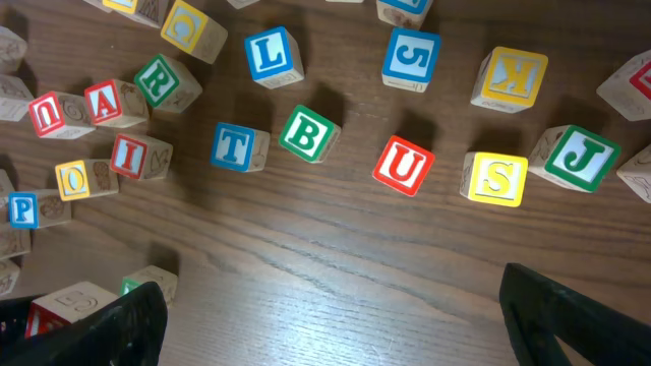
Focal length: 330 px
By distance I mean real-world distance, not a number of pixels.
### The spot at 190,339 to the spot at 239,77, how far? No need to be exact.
Just about 23cm.

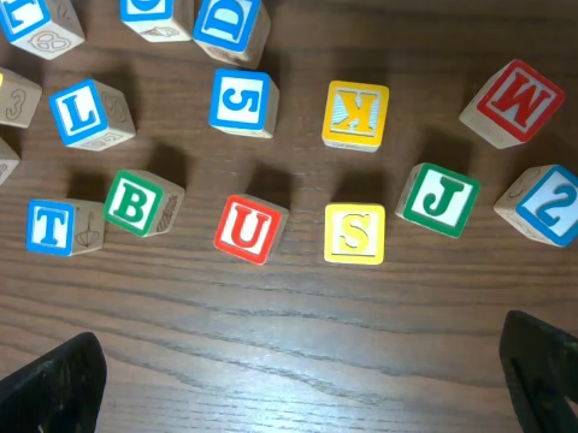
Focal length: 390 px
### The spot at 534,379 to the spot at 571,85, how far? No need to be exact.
Just about 19cm.

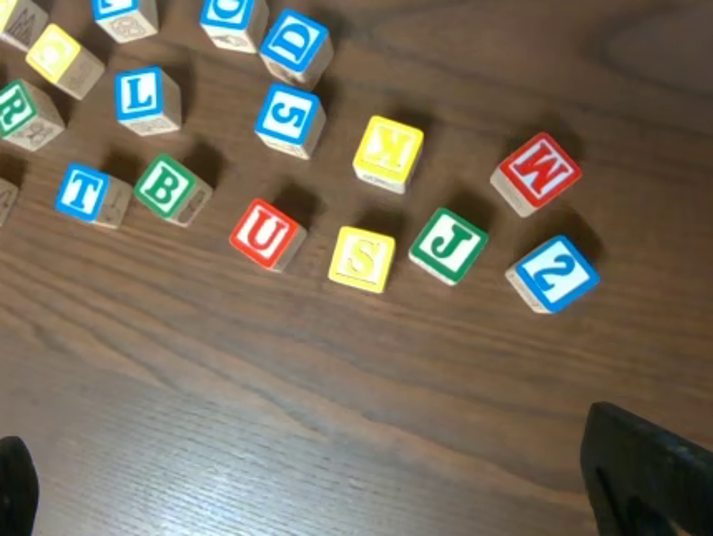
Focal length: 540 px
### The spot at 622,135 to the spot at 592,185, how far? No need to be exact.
Just about 3cm.

